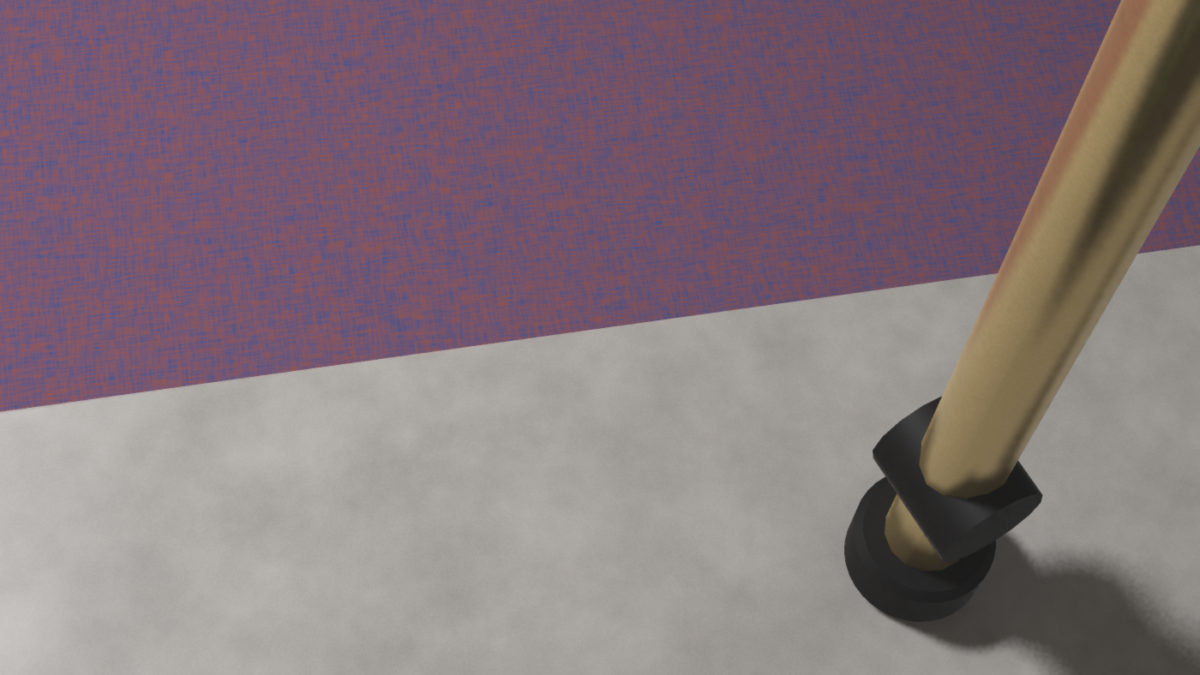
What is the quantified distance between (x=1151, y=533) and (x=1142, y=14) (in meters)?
0.470

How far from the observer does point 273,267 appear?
170.4 cm

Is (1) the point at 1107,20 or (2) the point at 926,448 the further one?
(1) the point at 1107,20

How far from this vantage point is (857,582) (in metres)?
0.897

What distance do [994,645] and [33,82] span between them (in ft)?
4.003

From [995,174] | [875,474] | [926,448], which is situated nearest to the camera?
[926,448]

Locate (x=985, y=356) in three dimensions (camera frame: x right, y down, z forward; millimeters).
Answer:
(145, 7, 699)

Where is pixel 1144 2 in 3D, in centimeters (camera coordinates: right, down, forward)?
(15.0, -9.2, 51.2)

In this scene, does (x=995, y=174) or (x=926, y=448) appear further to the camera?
(x=995, y=174)

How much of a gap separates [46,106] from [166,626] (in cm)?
101.4

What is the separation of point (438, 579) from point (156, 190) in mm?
938

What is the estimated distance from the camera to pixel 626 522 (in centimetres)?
91.8

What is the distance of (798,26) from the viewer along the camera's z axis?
6.100 feet

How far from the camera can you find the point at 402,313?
5.540 ft

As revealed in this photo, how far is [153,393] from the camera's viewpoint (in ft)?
3.078

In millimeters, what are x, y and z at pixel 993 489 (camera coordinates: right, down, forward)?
(168, 65, 794)

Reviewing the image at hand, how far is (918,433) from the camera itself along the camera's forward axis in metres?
0.810

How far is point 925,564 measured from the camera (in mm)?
868

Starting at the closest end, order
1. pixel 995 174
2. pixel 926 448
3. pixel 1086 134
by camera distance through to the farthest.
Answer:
pixel 1086 134 → pixel 926 448 → pixel 995 174

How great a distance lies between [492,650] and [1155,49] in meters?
0.479

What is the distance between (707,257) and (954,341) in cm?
76.6

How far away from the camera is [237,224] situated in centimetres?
172.4
